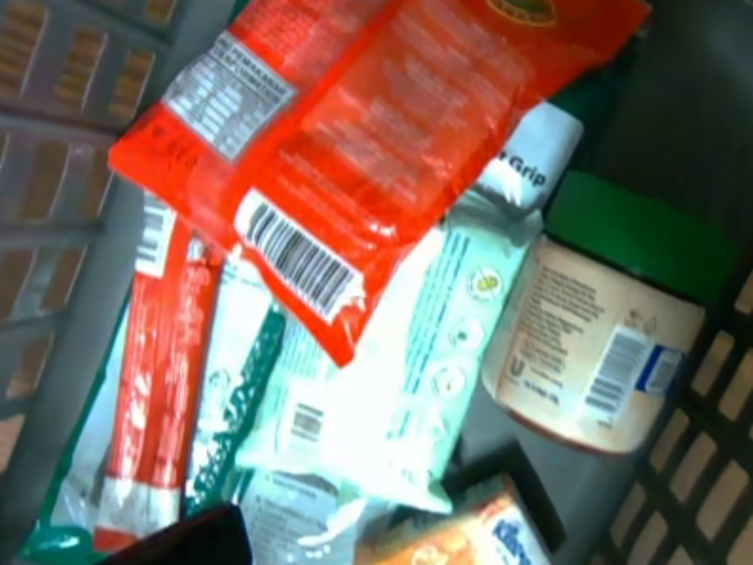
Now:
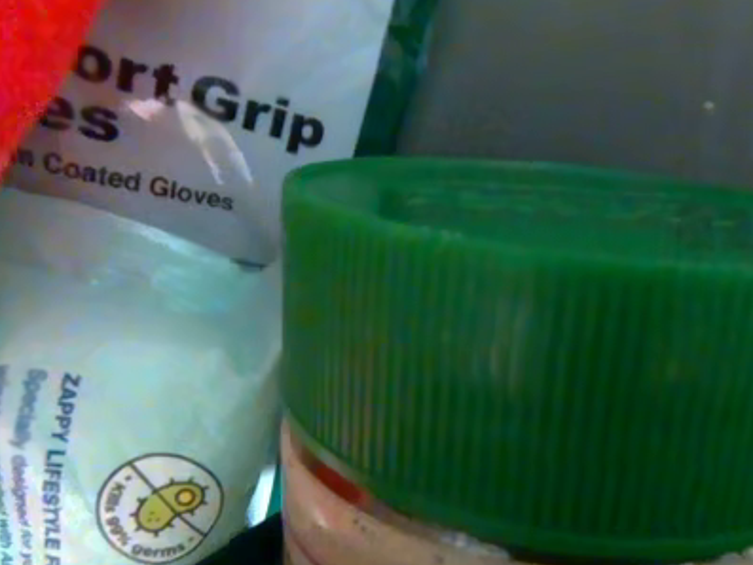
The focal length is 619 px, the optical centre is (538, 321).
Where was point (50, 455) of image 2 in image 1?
[458, 260]
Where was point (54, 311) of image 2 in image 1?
[467, 218]
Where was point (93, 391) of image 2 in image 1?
[473, 243]
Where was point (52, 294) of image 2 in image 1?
[467, 213]
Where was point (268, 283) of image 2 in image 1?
[522, 226]
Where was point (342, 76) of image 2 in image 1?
[556, 162]
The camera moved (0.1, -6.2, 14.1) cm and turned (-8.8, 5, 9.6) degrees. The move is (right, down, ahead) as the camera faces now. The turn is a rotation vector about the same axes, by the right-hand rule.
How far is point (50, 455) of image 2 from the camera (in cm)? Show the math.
Match in image 1: (458, 260)
Lens distortion: small
Without the rotation = (458, 260) rotated by (8.8, -5, -9.6) degrees = (382, 180)
Shift in x = 382 - 50 = 332 px
Pixels from centre = 382 - 538 = -156 px
Depth = (focal length × move right - pixels from centre × move ahead) / shift = (619 × 0.1 - (-156) × 14.1) / 332 = (61.9 - (-2199.6)) / 332 = 2261.5 / 332 = 6.8 cm
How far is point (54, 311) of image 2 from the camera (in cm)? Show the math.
Match in image 1: (467, 218)
Lens distortion: small
Without the rotation = (467, 218) rotated by (8.8, -5, -9.6) degrees = (383, 134)
Shift in x = 383 - 54 = 329 px
Pixels from centre = 383 - 538 = -155 px
Depth = (focal length × move right - pixels from centre × move ahead) / shift = (619 × 0.1 - (-155) × 14.1) / 329 = (61.9 - (-2185.5)) / 329 = 2247.4 / 329 = 6.8 cm
